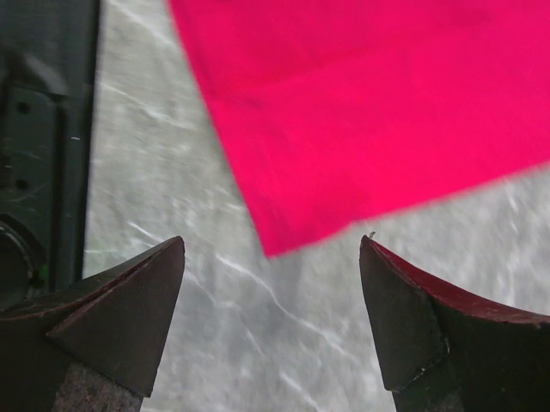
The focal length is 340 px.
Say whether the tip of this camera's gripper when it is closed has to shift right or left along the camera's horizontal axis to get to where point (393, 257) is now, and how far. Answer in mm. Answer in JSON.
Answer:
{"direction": "right", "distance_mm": 44}

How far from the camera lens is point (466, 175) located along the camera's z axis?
8.13 inches

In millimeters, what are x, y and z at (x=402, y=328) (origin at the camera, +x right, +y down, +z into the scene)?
(33, 34, 93)

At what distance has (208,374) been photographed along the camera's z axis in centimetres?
23.7

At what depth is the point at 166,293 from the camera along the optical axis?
12.7cm

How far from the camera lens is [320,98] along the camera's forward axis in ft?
0.617

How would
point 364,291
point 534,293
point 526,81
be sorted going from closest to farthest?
1. point 364,291
2. point 526,81
3. point 534,293

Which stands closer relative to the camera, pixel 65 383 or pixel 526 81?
pixel 65 383

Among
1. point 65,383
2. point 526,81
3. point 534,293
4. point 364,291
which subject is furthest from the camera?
point 534,293

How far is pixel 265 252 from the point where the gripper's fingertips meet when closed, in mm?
64

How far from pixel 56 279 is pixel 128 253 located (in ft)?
0.152

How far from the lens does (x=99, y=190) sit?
0.193m

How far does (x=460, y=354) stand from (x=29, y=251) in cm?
21.3

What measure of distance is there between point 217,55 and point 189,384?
218 mm

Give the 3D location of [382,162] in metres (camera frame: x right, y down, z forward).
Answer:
(0.060, -0.025, 0.201)

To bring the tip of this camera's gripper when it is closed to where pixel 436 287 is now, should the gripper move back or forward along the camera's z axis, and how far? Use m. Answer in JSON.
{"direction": "back", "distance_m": 0.060}

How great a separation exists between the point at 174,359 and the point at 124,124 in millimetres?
158

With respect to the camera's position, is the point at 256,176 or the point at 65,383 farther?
the point at 256,176

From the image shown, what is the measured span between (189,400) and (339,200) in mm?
181

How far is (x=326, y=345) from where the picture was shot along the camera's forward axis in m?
0.240

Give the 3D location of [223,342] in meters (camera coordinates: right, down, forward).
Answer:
(-0.040, 0.094, 0.230)

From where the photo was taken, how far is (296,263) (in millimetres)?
219

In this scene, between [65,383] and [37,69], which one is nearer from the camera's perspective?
[65,383]

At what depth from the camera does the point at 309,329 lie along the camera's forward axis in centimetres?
23.4

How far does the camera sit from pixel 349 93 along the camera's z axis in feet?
0.618

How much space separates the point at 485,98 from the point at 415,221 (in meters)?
0.083

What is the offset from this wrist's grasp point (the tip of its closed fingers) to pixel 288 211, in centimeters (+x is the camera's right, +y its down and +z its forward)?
(0.9, -1.4, 5.6)
